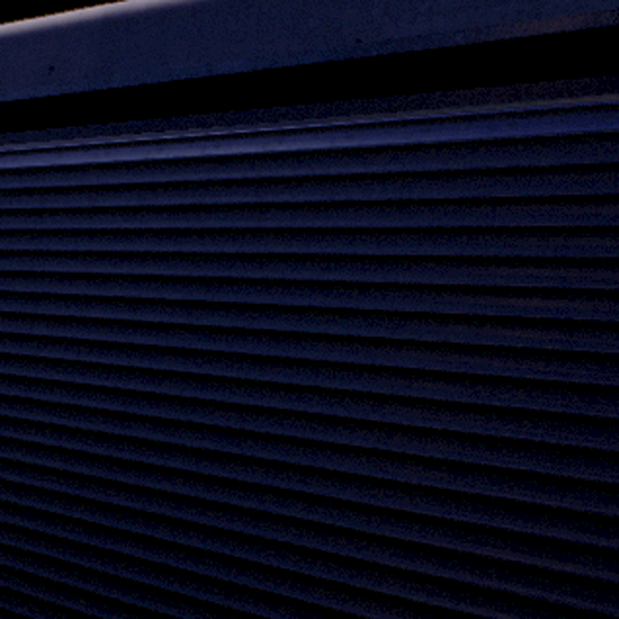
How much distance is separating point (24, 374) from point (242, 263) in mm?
1808

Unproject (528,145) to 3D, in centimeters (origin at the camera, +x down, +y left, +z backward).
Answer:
(-74, -100, -274)

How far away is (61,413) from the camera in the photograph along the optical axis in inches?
163

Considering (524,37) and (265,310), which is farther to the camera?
(265,310)

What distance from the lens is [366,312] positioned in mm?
3093

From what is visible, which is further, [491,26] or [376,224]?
[376,224]

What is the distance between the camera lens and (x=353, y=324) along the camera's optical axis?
123 inches

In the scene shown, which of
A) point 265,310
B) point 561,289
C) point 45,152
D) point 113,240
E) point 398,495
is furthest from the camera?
point 45,152

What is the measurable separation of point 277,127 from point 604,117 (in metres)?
1.72

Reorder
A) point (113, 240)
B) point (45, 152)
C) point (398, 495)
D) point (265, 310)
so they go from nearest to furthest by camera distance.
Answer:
point (398, 495) < point (265, 310) < point (113, 240) < point (45, 152)

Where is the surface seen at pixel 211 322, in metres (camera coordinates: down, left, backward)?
(0.08, 0.52, -3.58)

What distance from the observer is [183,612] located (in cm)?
354

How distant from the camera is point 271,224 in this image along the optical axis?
3424 millimetres

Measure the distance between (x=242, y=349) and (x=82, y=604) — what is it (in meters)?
1.91

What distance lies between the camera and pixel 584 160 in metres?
2.60

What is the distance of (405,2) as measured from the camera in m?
2.79

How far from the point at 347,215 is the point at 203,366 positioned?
1.19 m

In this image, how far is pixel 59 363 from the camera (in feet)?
13.7

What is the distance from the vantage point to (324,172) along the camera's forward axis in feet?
10.8

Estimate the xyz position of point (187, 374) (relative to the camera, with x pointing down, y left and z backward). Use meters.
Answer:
(0.37, 0.66, -3.64)

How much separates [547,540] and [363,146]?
81.5 inches

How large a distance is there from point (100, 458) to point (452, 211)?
8.44 ft
